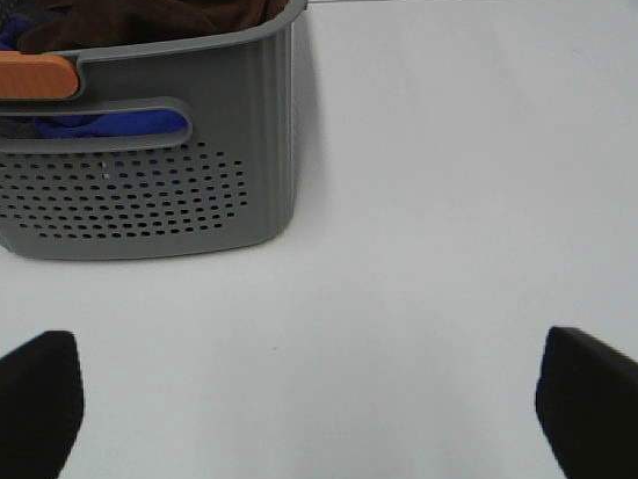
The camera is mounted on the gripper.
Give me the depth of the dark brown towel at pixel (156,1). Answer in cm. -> The camera is separated from the dark brown towel at pixel (156,1) by 42.1 cm.
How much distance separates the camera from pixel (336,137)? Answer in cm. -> Pixel (336,137) has a depth from the camera of 52.9 cm.
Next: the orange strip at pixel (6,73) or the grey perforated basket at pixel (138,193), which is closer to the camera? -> In the depth comparison of the orange strip at pixel (6,73) and the grey perforated basket at pixel (138,193), the closer one is the orange strip.
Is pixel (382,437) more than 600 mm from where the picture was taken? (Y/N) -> N
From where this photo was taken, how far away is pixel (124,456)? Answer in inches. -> The camera sees pixel (124,456) at a depth of 13.8 in.
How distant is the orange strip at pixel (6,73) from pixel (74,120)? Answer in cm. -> Pixel (74,120) and the orange strip at pixel (6,73) sit about 5.9 cm from each other.
